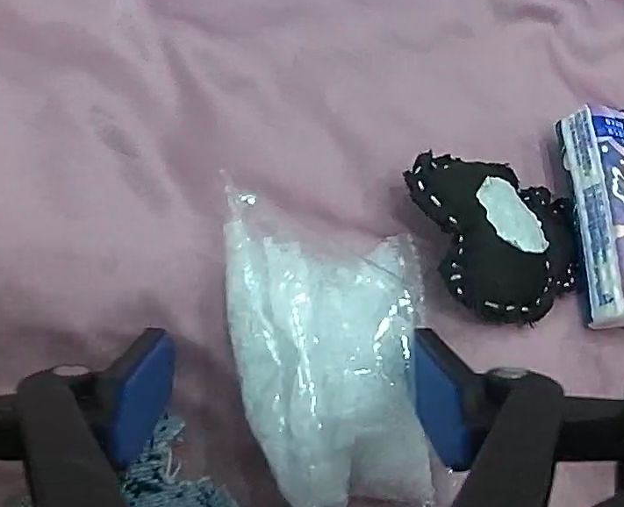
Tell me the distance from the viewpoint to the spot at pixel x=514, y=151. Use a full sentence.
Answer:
The estimated depth of the spot at pixel x=514, y=151 from the camera is 212 millimeters.
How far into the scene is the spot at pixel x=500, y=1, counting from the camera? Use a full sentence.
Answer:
Relative to the camera, the spot at pixel x=500, y=1 sits at a depth of 227 millimeters.
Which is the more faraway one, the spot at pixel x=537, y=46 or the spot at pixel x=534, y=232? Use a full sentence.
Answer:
Between the spot at pixel x=534, y=232 and the spot at pixel x=537, y=46, the one that lies farther from the camera is the spot at pixel x=537, y=46.
